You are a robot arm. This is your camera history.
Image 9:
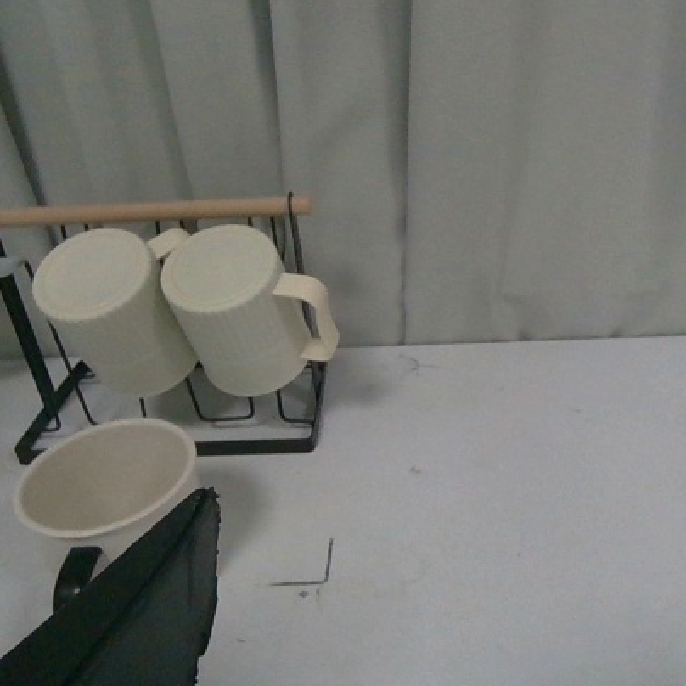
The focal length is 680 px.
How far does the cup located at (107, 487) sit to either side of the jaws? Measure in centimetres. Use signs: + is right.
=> -19.6
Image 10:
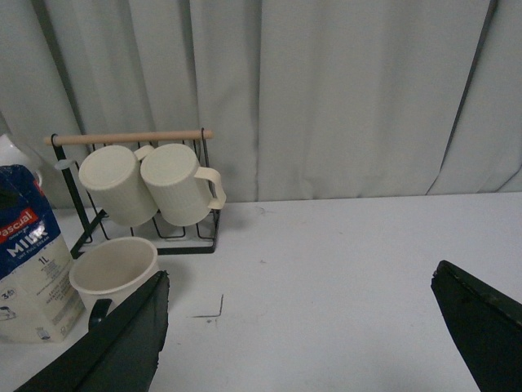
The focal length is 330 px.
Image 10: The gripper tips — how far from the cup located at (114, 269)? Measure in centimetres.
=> 37.6
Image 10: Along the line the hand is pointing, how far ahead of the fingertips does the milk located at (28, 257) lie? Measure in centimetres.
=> 18.1
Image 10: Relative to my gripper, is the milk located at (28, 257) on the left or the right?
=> left
